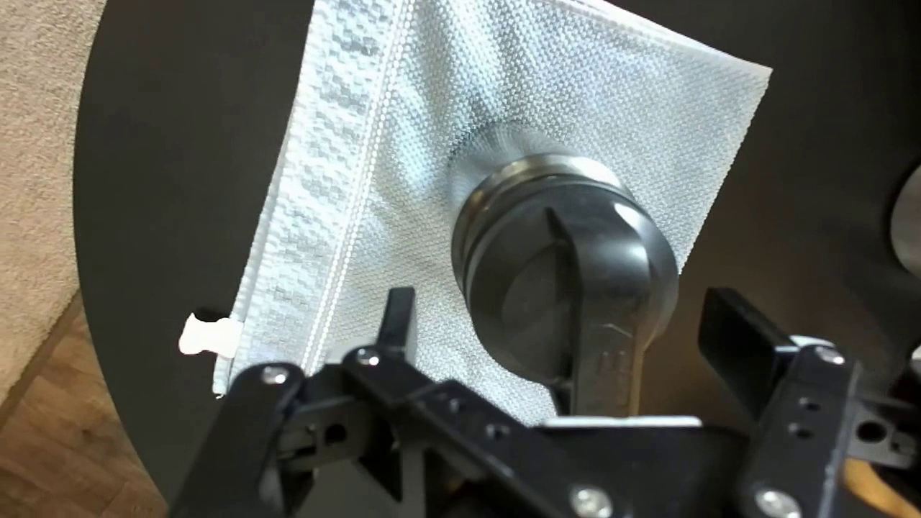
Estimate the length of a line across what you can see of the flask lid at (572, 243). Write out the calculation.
Real size ≈ 8.9 cm
Opposite edges: (523, 378), (601, 166)
Size in pixels = √((601 - 523)² + (378 - 166)²) = 226 px
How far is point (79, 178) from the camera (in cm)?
41.9
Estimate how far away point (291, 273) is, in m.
0.435
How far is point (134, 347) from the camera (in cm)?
46.1
